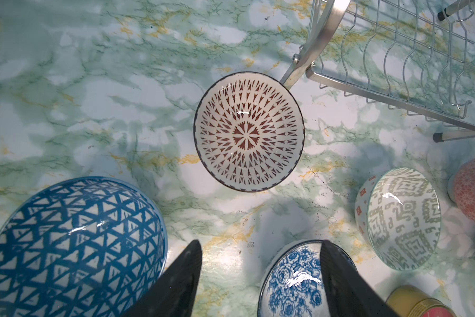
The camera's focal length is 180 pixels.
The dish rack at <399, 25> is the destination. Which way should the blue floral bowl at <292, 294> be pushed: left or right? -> Right
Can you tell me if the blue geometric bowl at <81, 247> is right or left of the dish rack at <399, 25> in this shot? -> Left
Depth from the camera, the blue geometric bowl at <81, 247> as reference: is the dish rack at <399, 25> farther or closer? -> Farther
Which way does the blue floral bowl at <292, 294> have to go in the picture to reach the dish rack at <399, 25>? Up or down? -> Up
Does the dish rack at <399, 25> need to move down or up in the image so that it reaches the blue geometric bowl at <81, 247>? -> Down
